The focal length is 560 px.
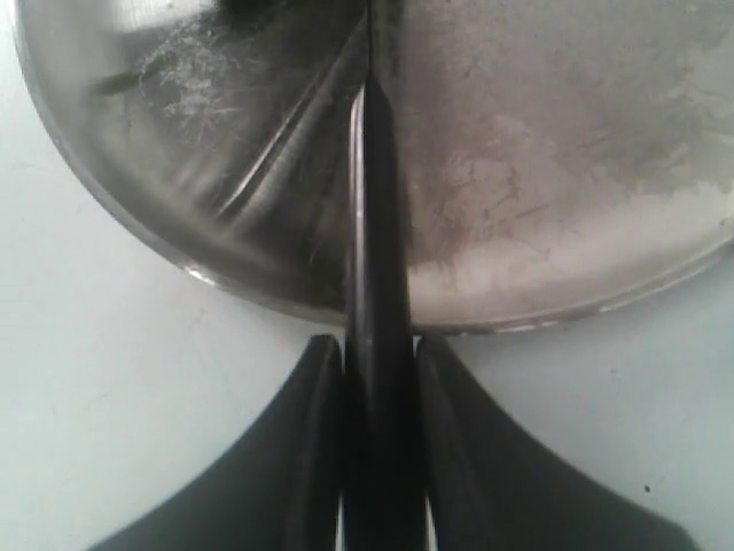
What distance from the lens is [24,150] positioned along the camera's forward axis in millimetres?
188

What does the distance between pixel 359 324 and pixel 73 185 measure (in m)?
0.12

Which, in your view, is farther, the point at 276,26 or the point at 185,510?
the point at 276,26

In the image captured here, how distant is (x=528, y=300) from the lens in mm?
144

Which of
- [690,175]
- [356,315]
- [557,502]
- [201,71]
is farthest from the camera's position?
[201,71]

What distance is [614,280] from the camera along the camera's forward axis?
0.464 feet

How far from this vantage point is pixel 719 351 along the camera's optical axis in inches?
5.58

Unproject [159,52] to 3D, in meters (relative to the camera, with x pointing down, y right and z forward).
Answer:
(-0.066, -0.067, 0.186)

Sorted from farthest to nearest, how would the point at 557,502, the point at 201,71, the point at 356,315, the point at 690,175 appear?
the point at 201,71, the point at 690,175, the point at 356,315, the point at 557,502

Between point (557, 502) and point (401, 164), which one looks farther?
point (401, 164)

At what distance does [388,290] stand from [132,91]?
0.12 meters

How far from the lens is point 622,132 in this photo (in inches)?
6.25

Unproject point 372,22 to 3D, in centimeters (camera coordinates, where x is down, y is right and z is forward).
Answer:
(-7.3, 0.2, 18.0)

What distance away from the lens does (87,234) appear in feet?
0.58

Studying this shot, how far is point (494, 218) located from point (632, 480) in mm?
73

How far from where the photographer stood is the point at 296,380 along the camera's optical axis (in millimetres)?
97

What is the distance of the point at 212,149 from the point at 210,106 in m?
0.01

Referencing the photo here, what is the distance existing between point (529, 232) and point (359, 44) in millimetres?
80

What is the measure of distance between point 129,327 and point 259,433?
0.10m

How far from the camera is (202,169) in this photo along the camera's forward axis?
17.3 cm

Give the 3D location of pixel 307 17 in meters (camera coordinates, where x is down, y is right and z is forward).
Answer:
(-0.076, -0.019, 0.184)

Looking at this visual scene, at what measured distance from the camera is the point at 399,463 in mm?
105

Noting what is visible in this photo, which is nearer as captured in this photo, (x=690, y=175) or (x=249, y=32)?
(x=690, y=175)
